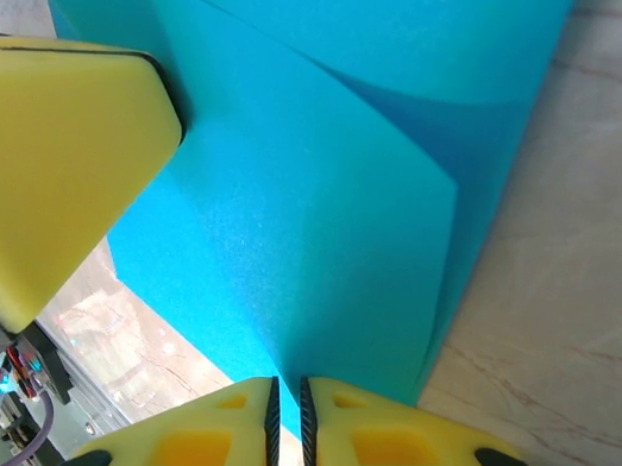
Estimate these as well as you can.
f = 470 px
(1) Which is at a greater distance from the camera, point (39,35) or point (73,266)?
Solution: point (39,35)
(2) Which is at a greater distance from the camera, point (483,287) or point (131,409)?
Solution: point (131,409)
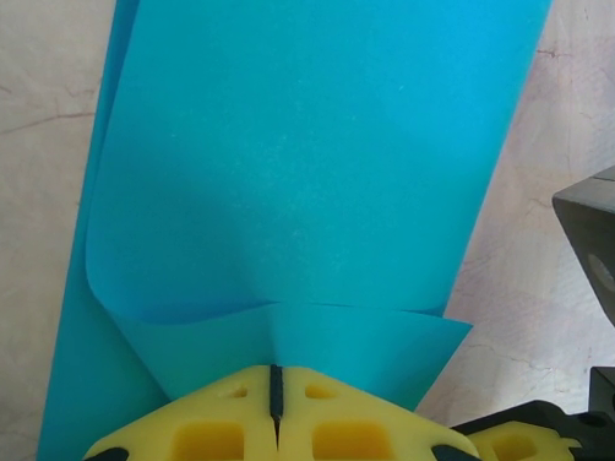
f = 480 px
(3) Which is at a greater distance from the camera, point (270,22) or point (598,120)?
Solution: point (598,120)
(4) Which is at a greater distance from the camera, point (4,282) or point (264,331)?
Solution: point (264,331)
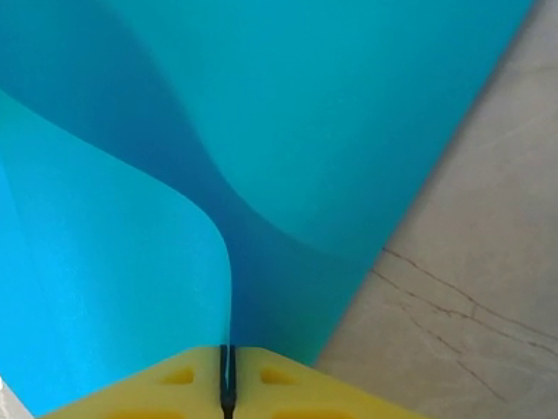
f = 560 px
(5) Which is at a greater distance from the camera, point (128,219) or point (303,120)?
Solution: point (128,219)
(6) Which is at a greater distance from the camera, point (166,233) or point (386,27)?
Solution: point (166,233)
